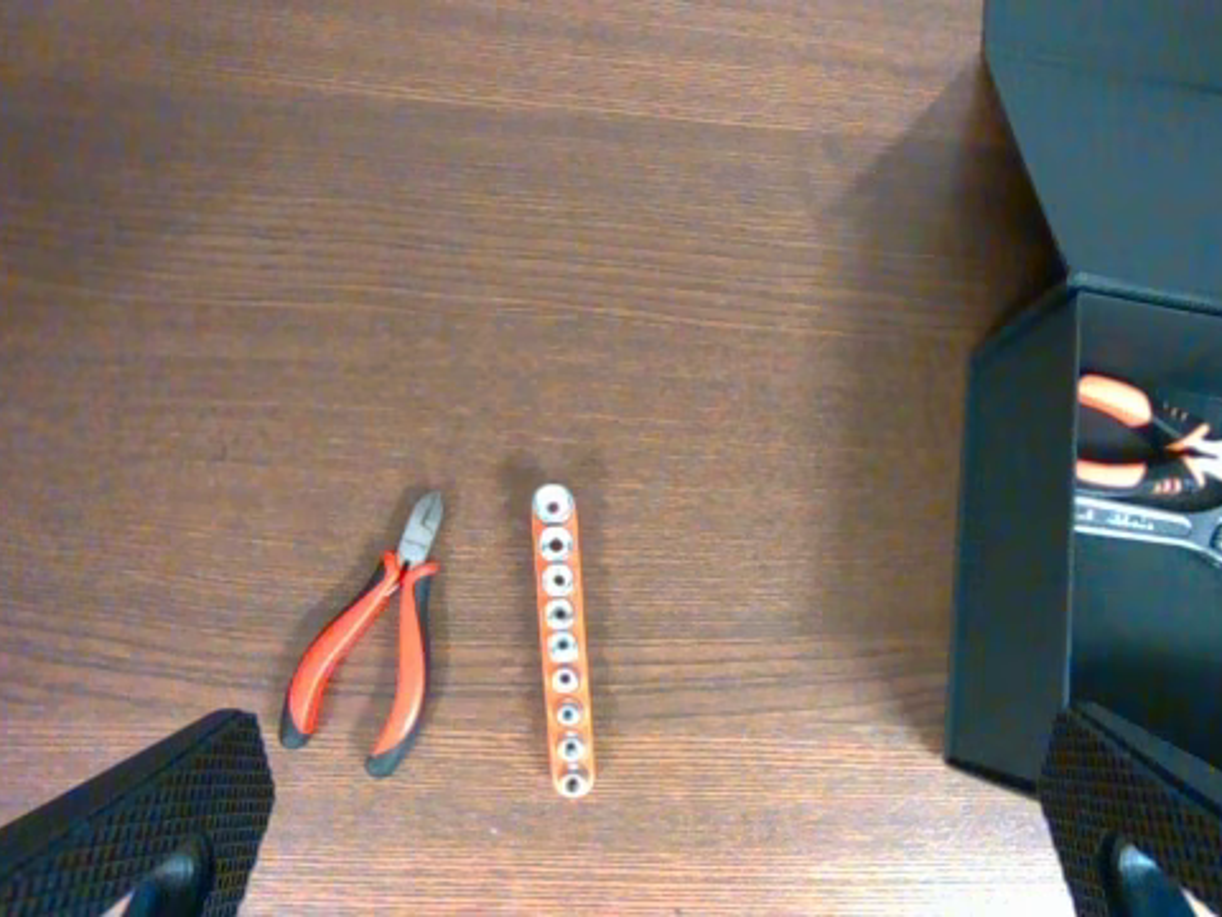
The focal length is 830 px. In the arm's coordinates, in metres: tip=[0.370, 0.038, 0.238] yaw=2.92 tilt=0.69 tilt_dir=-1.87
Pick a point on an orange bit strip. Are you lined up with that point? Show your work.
Orange bit strip: at (561, 638)
Spot straight below the gripper: (615, 684)
Offset right in the image ≈ -0.022 m
Offset up in the image ≈ 0.018 m
Image right, in the arm's axes = (cos(yaw), sin(yaw)) = (cos(2.92), sin(2.92)) = (-0.976, 0.220)
Image up, in the arm's axes = (-sin(yaw), cos(yaw)) = (-0.220, -0.976)
Move = offset right · image right + offset up · image up = -0.022 · (-0.976, 0.220) + 0.018 · (-0.220, -0.976) = (0.018, -0.022) m
New position = tip + move = (0.370, 0.038) + (0.018, -0.022) = (0.388, 0.016) m
Distance to move = √(0.018² + (-0.022)²) = 0.028 m
Lined up (within 0.02 m)? 0.028 ≥ 0.02, so no
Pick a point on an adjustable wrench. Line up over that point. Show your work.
Adjustable wrench: at (1195, 531)
Spot straight below the gripper: (615, 684)
Offset right in the image ≈ 0.252 m
Offset up in the image ≈ 0.067 m
Image right, in the arm's axes = (cos(yaw), sin(yaw)) = (cos(2.92), sin(2.92)) = (-0.976, 0.220)
Image up, in the arm's axes = (-sin(yaw), cos(yaw)) = (-0.220, -0.976)
Move = offset right · image right + offset up · image up = 0.252 · (-0.976, 0.220) + 0.067 · (-0.220, -0.976) = (-0.261, -0.010) m
New position = tip + move = (0.370, 0.038) + (-0.261, -0.010) = (0.109, 0.028) m
Distance to move = √((-0.261)² + (-0.010)²) = 0.261 m
Lined up to begin with (within 0.02 m)? 0.261 ≥ 0.02, so no
